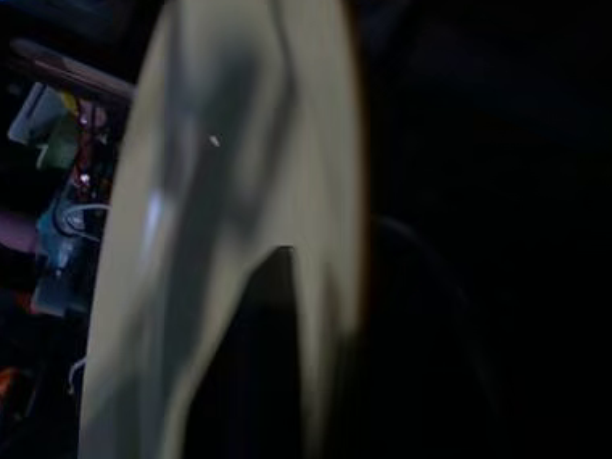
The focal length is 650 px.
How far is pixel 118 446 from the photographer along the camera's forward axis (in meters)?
0.208

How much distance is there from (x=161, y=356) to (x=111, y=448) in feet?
0.118

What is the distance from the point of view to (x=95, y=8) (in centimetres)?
60.2

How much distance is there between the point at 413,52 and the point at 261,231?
11.9 centimetres

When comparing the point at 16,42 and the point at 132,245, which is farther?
the point at 16,42

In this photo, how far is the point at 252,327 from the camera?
7.7cm

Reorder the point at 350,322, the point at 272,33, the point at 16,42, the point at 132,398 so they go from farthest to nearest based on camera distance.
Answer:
1. the point at 16,42
2. the point at 132,398
3. the point at 272,33
4. the point at 350,322

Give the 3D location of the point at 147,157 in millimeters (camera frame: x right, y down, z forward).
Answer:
(-56, -26, 227)

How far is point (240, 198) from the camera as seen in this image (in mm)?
171

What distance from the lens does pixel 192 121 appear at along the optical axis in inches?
7.89

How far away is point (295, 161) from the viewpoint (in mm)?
139

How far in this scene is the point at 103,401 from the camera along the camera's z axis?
0.222 meters

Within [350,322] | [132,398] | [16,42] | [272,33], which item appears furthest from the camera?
[16,42]

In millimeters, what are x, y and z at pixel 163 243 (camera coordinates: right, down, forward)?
(-48, 5, 219)

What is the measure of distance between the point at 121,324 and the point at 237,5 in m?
0.124

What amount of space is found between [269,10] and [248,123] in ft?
0.103

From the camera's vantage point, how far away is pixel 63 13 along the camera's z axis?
592 millimetres

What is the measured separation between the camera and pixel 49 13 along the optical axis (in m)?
0.588

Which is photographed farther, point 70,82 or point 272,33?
point 70,82

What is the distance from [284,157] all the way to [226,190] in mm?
39

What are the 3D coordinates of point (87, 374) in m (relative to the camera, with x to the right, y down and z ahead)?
(-0.079, 0.052, 0.236)

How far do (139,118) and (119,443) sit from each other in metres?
0.110

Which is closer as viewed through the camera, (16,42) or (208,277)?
(208,277)
